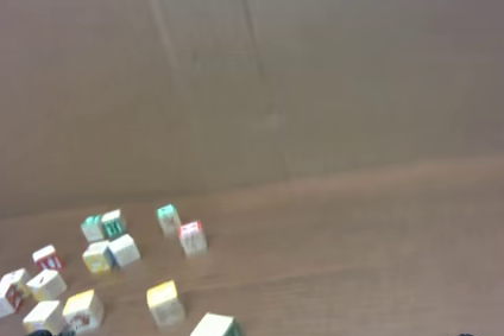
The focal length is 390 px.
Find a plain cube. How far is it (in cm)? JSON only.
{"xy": [82, 310], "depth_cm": 41.1}
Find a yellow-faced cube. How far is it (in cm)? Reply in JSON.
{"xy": [164, 303], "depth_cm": 38.4}
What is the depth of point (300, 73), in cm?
56.2
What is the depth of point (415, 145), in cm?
57.2
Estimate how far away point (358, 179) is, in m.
0.582
